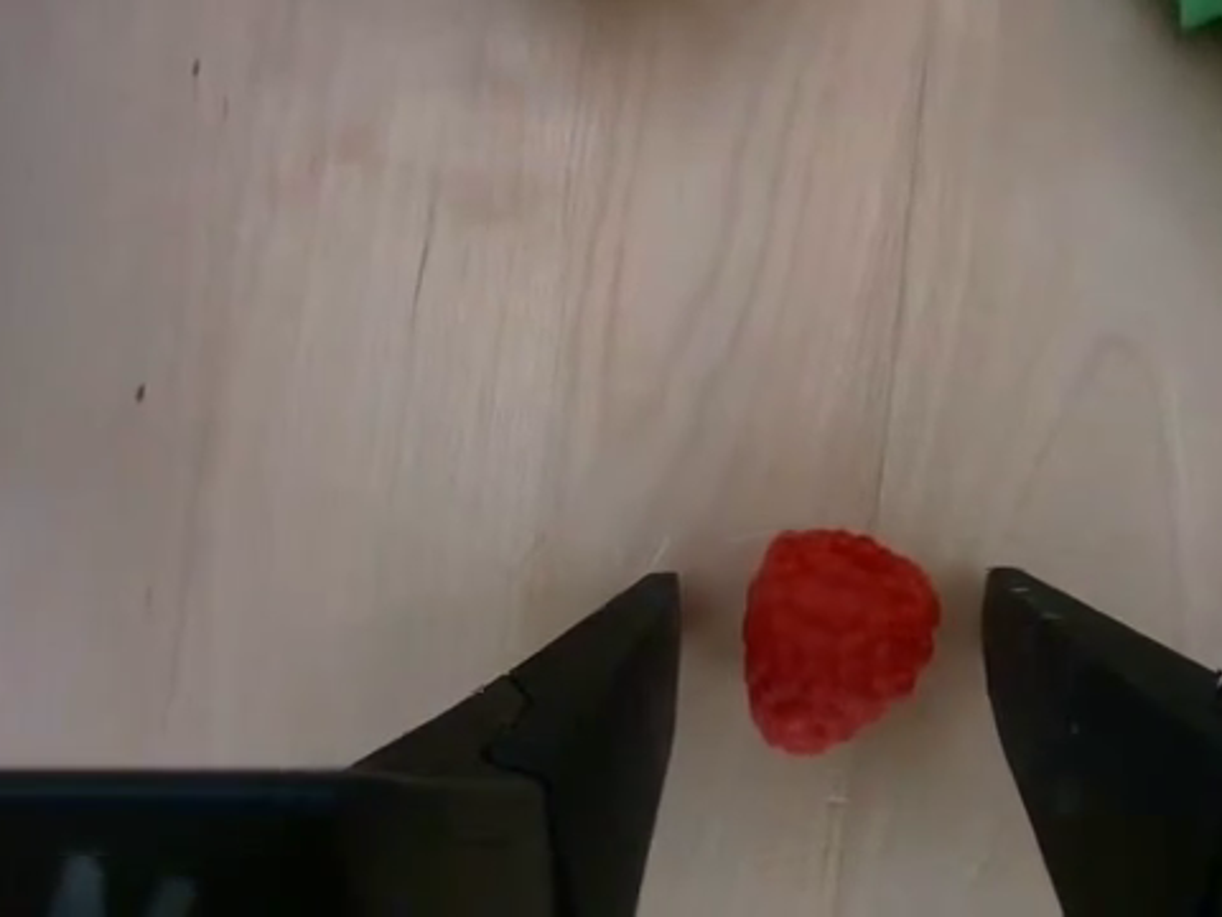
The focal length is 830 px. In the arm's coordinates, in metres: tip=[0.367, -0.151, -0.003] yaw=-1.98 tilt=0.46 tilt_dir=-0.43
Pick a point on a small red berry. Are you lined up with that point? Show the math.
Small red berry: at (841, 635)
Where the gripper would land: (812, 610)
Offset right in the image ≈ 0.002 m
Offset up in the image ≈ -0.002 m
Image right, in the arm's axes = (cos(yaw), sin(yaw)) = (cos(-1.98), sin(-1.98)) = (-0.398, -0.917)
Image up, in the arm's axes = (-sin(yaw), cos(yaw)) = (0.917, -0.398)
Move = offset right × image right + offset up × image up = 0.002 × (-0.398, -0.917) + (-0.002) × (0.917, -0.398) = (-0.003, -0.001) m
New position = tip + move = (0.367, -0.151) + (-0.003, -0.001) = (0.364, -0.152) m
Length of the move = √((-0.003)² + (-0.001)²) = 0.003 m
Lined up (within 0.02 m)? 0.003 < 0.02, so yes
